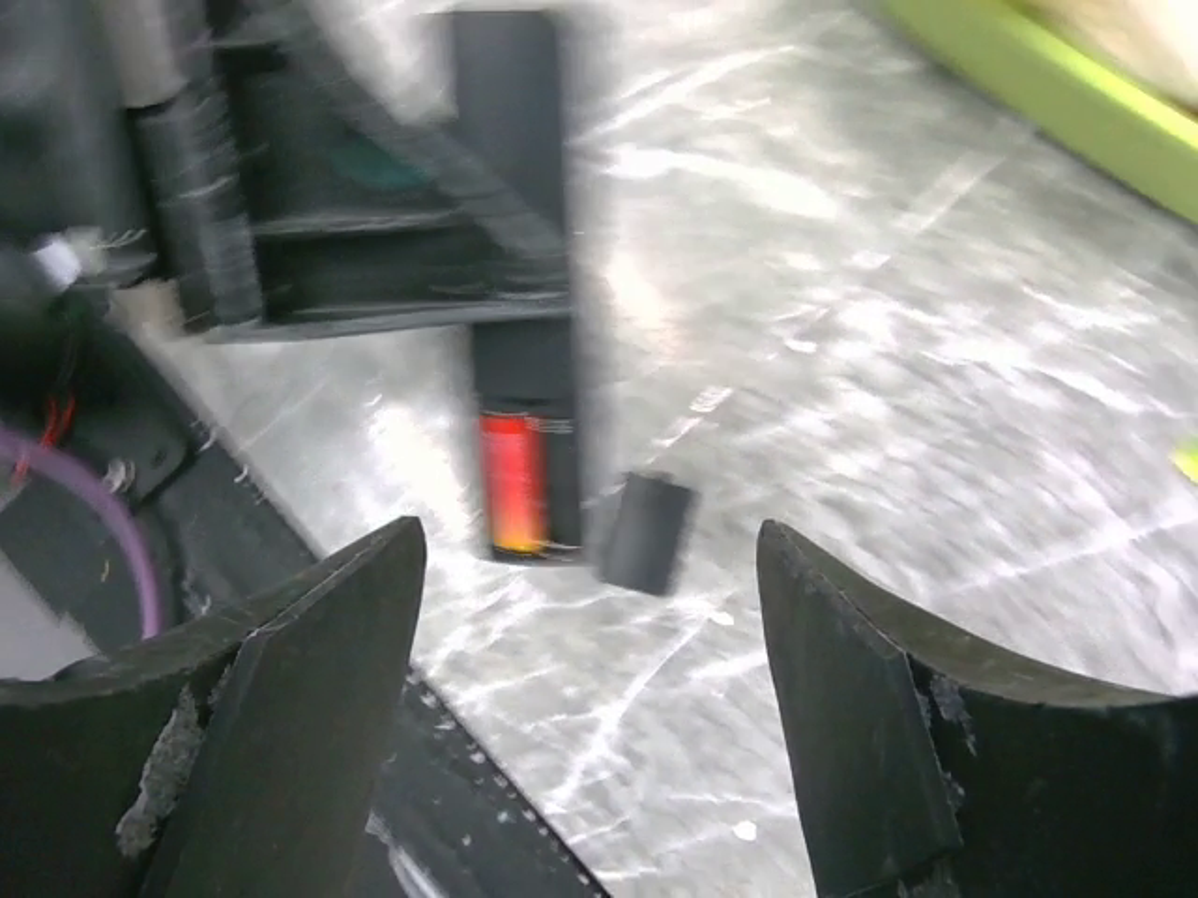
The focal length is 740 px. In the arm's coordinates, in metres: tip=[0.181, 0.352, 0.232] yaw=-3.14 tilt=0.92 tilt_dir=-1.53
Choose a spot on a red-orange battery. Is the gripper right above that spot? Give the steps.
Red-orange battery: pixel (513, 457)
Where the gripper would land: (627, 499)
Error right in the picture ≈ -0.025 m
Error up in the picture ≈ 0.017 m
Picture right, in the arm's axes = (cos(yaw), sin(yaw)) = (cos(-3.14), sin(-3.14)) = (-1.000, -0.002)
Picture up, in the arm's axes = (-sin(yaw), cos(yaw)) = (0.002, -1.000)
Move = error right × picture right + error up × picture up = -0.025 × (-1.000, -0.002) + 0.017 × (0.002, -1.000) = (0.025, -0.017) m
New position = tip + move = (0.181, 0.352) + (0.025, -0.017) = (0.206, 0.335) m
Length of the move = √(0.025² + (-0.017)²) = 0.030 m
Lined up (within 0.02 m)? 0.030 ≥ 0.02, so no
